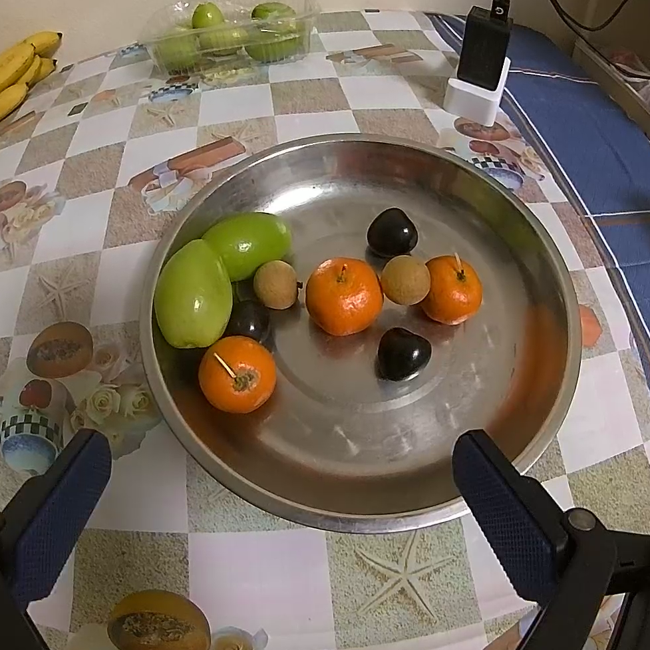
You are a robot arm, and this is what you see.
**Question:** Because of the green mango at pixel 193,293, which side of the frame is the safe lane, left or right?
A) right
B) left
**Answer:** A

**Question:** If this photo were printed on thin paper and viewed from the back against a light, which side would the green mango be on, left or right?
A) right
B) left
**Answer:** A

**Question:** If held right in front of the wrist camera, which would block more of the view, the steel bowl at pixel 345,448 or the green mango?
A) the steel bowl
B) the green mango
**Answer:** A

